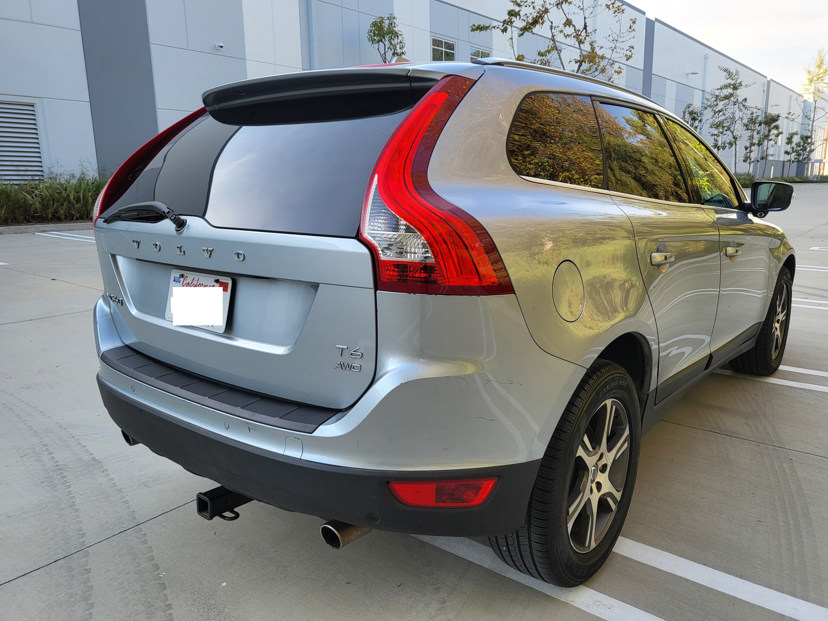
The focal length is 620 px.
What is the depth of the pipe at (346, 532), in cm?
162.3
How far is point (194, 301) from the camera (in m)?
1.770
